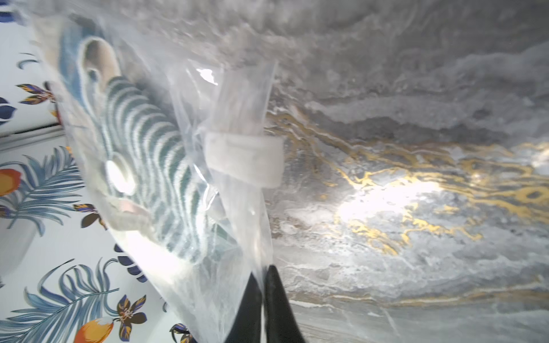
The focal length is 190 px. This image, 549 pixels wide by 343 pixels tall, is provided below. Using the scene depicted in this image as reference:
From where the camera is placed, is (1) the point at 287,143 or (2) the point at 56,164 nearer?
(1) the point at 287,143

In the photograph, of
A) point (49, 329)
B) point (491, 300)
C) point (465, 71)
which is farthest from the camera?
point (49, 329)

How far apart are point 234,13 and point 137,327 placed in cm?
89.6

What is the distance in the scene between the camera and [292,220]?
0.523ft

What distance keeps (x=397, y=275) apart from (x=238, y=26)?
177mm

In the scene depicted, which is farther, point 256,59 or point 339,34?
point 256,59

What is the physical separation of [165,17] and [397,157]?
0.616 feet

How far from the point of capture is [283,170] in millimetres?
143

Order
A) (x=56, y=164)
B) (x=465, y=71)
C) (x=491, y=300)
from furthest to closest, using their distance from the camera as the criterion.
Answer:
1. (x=56, y=164)
2. (x=491, y=300)
3. (x=465, y=71)

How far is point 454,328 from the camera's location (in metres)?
0.114

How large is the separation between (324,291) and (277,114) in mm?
148

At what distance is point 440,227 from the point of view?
9.7 cm

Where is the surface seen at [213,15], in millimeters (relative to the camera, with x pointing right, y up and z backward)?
(-35, 94, -126)

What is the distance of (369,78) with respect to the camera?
0.297 feet

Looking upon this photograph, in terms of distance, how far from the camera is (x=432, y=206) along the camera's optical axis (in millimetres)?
96

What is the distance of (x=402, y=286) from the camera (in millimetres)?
123

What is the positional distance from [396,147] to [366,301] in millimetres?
116

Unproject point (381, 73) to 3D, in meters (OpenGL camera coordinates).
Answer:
(0.052, 0.041, -0.087)

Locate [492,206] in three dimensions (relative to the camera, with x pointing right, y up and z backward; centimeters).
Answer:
(9.7, -1.5, -8.3)

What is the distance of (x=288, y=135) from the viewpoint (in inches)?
5.08

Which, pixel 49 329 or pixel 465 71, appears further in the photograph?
pixel 49 329

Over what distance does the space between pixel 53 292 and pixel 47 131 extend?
1.664ft

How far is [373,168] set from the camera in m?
0.106
